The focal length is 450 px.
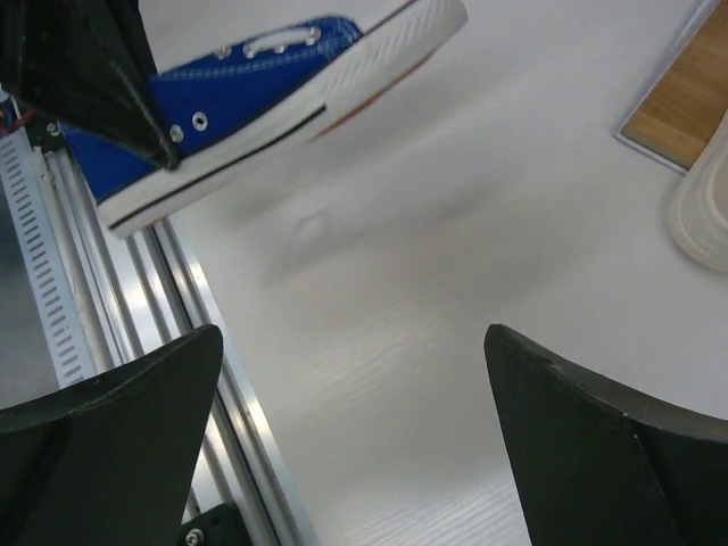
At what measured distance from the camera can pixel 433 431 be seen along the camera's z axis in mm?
338

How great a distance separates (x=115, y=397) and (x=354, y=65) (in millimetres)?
190

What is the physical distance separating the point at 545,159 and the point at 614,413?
335 millimetres

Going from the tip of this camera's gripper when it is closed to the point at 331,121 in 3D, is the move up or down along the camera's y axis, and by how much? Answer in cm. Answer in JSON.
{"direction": "up", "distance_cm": 10.1}

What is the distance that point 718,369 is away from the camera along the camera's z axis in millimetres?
311

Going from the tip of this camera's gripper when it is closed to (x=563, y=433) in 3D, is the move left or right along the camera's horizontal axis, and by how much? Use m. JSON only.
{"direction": "right", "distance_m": 0.046}

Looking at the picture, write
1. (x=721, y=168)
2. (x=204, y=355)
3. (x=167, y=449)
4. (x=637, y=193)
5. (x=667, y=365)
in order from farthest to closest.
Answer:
(x=637, y=193) > (x=667, y=365) > (x=721, y=168) > (x=204, y=355) > (x=167, y=449)

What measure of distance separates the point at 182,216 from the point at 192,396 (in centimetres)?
34.6

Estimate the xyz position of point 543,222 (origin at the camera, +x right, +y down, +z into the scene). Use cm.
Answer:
(14.6, -4.4, 36.1)

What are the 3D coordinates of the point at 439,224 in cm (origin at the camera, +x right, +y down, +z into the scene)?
(6.4, -4.4, 37.7)

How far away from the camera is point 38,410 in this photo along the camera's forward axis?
0.08 metres

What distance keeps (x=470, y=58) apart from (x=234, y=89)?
0.27 metres

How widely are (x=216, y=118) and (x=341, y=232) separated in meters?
0.17

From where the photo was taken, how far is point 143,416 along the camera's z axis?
9.5 cm

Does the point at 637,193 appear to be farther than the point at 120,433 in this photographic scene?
Yes

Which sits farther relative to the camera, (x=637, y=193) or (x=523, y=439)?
(x=637, y=193)

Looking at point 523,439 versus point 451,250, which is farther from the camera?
point 451,250

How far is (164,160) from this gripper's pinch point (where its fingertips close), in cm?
16.8

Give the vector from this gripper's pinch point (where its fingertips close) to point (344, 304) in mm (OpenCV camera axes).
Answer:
(-13, 3, 228)

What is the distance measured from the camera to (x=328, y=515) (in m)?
0.34

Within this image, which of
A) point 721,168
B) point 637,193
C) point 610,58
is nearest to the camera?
point 721,168

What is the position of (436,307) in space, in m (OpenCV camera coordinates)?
(0.058, 0.025, 0.361)

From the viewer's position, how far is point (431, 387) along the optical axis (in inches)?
13.64

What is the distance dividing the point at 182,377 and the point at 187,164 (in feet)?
0.56

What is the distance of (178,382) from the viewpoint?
0.11 metres

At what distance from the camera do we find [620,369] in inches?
12.74

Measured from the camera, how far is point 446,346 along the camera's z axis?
352 millimetres
